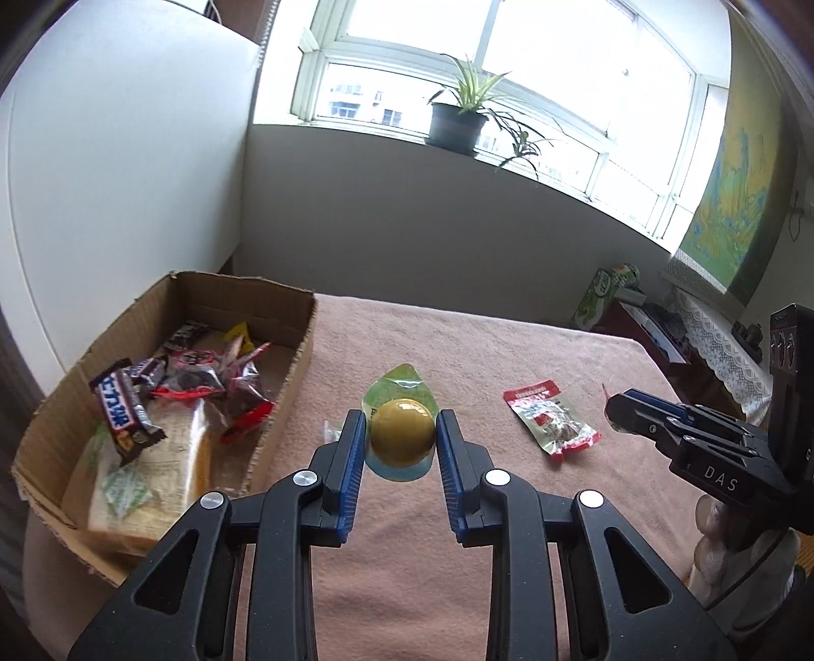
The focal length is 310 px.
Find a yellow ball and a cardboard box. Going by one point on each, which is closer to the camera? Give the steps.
Yellow ball: at (402, 427), depth ≈ 10.8 cm
Cardboard box: at (281, 315), depth ≈ 27.8 cm
Compare the depths: 10.8 < 27.8
Answer: yellow ball
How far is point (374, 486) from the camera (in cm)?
20.5
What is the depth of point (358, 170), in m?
0.659
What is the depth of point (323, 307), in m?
0.356
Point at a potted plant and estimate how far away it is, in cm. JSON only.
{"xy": [456, 127], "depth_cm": 62.0}
